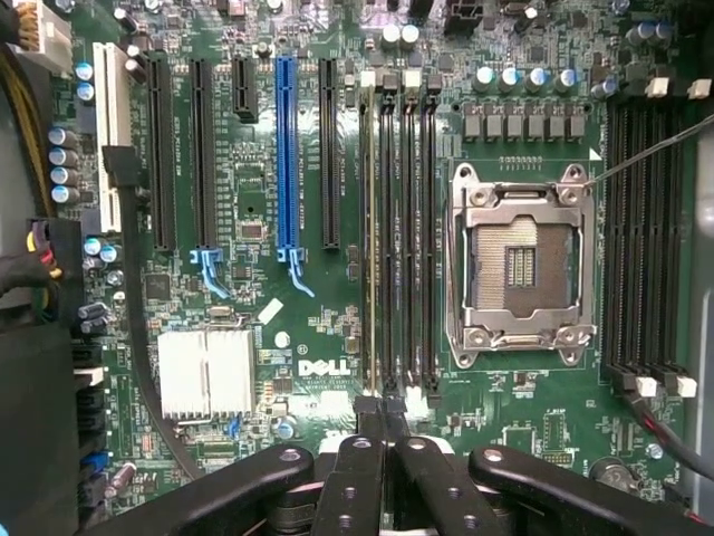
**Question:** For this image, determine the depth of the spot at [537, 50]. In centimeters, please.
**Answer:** ~21.8cm.

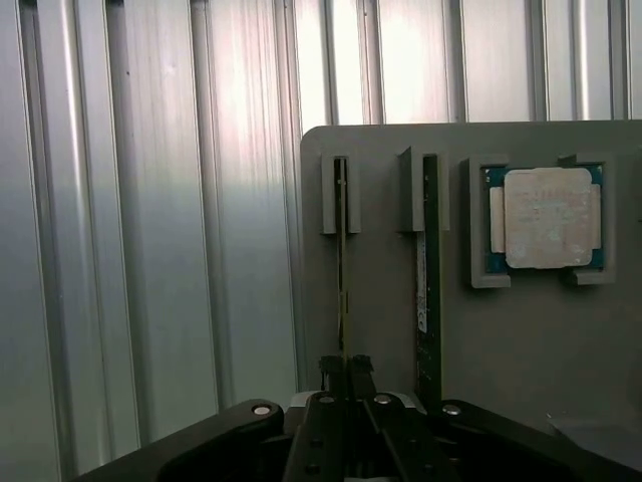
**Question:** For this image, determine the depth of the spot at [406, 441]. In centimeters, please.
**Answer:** ~8.4cm.

